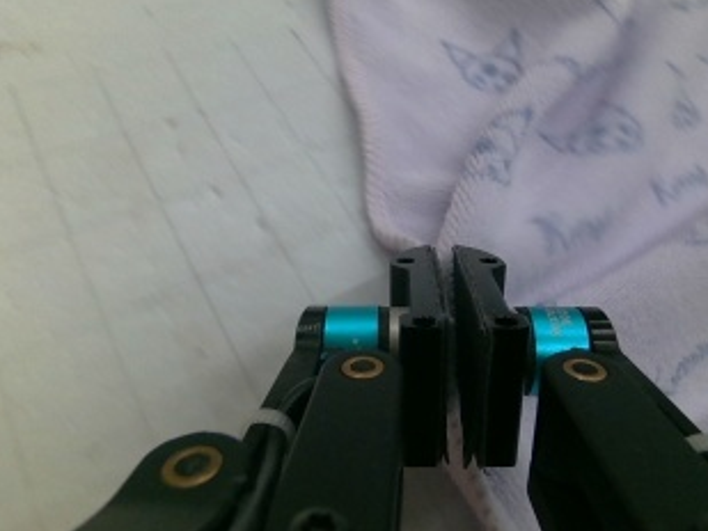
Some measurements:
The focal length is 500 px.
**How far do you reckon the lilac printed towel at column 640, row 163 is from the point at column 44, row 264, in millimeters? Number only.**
162

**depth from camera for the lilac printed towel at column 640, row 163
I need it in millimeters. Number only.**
148

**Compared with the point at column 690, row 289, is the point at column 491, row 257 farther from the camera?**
no

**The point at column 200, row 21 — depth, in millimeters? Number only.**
157

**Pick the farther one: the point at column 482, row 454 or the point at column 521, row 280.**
point at column 521, row 280

